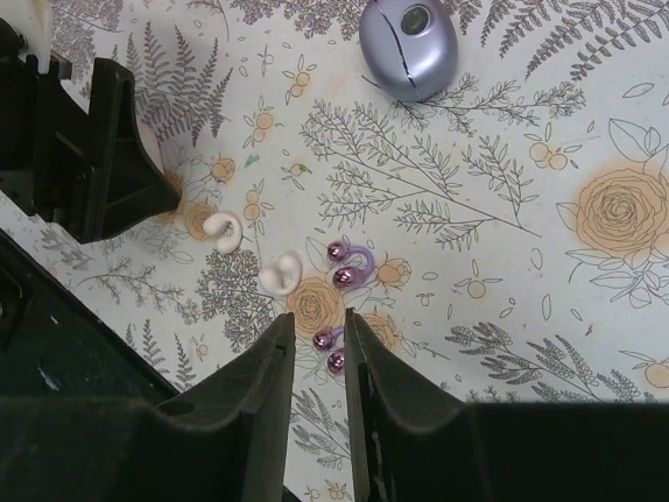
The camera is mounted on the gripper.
[request] How far into the scene is the spot at pixel [500, 131], counting from the camera? Reply in plain English.
[reply] As far as I can tell, the spot at pixel [500, 131] is 0.245 m from the camera.
[request] How far is the spot at pixel [574, 249] from me, looking through this camera? Reply in plain English.
[reply] The distance from the camera to the spot at pixel [574, 249] is 0.227 m.
[request] What's the camera's distance to the spot at pixel [58, 391]? Reply in plain English.
[reply] The camera sees the spot at pixel [58, 391] at a depth of 0.377 m.
[request] How far off is the spot at pixel [309, 235] from whoever took this picture? Reply in plain English.
[reply] The scene depth at the spot at pixel [309, 235] is 0.287 m.
[request] Which has the larger distance to the camera, the spot at pixel [582, 140] or the spot at pixel [136, 281]? Reply in plain English.
[reply] Of the spot at pixel [582, 140] and the spot at pixel [136, 281], the one farther from the camera is the spot at pixel [136, 281].
[request] Distance of the spot at pixel [136, 281] relative to the spot at pixel [574, 249]? Reply in plain English.
[reply] In the real scene, the spot at pixel [574, 249] and the spot at pixel [136, 281] are separated by 0.295 m, point to point.
